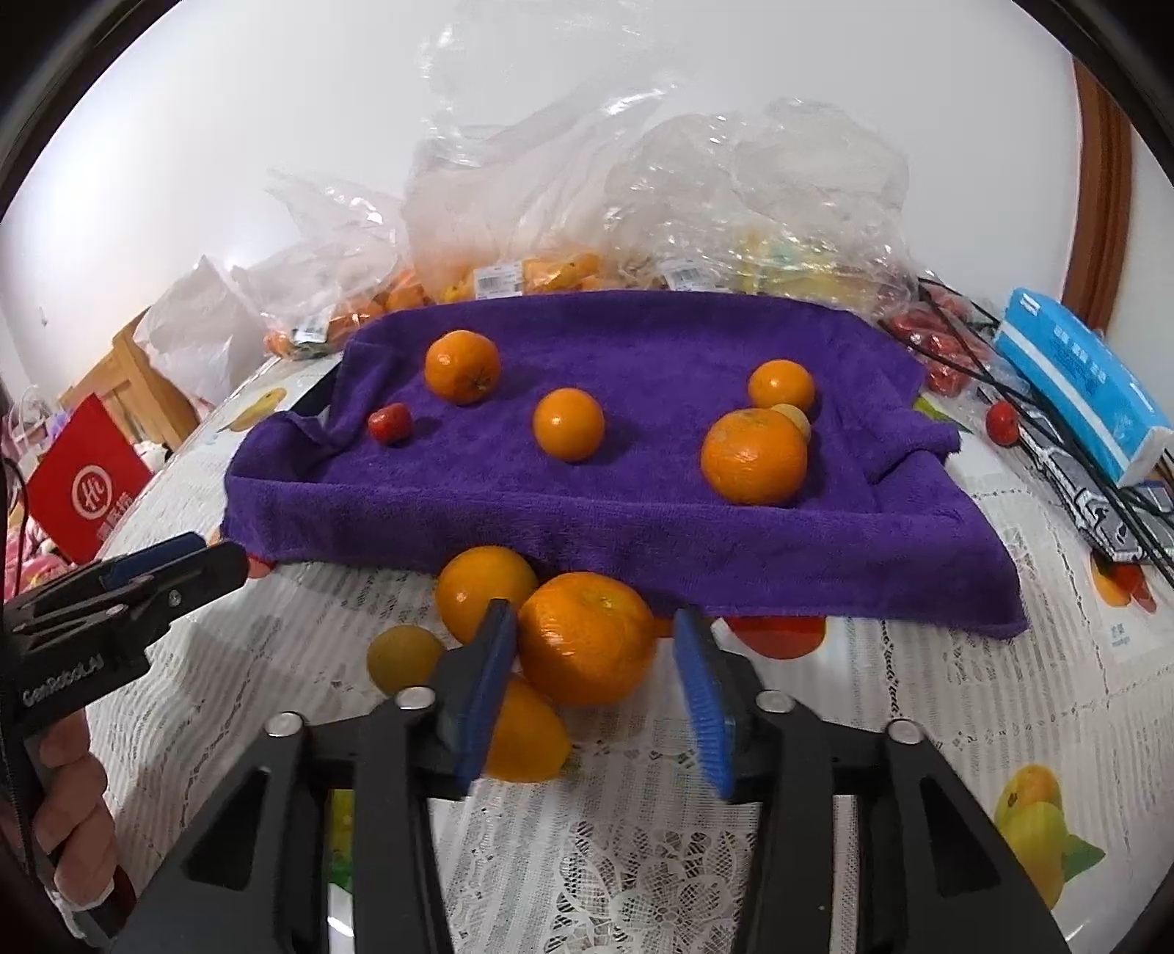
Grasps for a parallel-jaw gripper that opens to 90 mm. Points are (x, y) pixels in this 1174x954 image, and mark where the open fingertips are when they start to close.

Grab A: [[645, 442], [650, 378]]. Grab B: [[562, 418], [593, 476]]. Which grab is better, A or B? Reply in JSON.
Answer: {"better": "B", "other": "misses"}

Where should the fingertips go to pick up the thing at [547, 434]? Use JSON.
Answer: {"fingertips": [[514, 466], [627, 426]]}

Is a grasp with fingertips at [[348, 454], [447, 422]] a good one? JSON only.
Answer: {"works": true}

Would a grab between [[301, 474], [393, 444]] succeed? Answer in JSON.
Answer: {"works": false, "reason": "finger_hits_object"}

